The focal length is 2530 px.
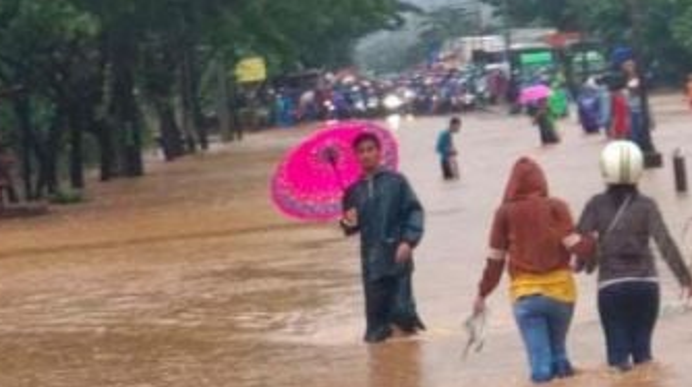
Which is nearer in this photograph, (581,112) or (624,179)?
(624,179)

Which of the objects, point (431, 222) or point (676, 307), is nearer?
point (676, 307)

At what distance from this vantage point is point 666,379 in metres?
14.2

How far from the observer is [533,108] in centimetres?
6768

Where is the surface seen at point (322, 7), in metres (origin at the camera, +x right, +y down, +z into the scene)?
(-0.66, -5.16, 70.27)

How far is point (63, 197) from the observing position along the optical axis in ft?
160

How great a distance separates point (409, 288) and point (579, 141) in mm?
39282

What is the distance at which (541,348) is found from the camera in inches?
579

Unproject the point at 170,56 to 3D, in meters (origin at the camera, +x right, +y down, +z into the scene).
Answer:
(-4.84, -3.78, 70.02)

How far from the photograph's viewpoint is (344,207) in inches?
706

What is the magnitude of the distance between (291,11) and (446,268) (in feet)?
125

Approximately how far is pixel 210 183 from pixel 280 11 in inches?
397

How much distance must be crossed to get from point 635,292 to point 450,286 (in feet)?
27.5

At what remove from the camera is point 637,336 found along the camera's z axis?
48.4 feet

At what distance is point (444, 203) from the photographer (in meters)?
36.7

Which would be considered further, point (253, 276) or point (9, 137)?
point (9, 137)

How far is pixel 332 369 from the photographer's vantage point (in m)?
16.9

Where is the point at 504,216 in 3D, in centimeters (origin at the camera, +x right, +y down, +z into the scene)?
(92, 13, 1477)

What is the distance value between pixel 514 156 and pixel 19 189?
1132cm

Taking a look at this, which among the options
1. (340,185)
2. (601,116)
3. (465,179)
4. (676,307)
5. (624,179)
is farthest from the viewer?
(601,116)

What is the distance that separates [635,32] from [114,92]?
59.7 ft

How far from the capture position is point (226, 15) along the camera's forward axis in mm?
53435

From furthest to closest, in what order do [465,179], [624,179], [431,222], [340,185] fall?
[465,179], [431,222], [340,185], [624,179]
